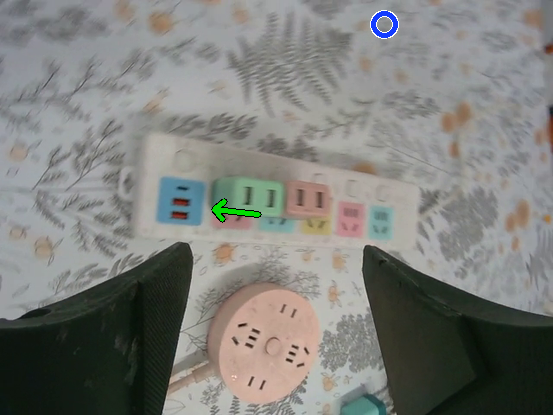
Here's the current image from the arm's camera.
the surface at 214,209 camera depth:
260mm
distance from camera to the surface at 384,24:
398mm
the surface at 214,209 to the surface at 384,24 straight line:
314mm
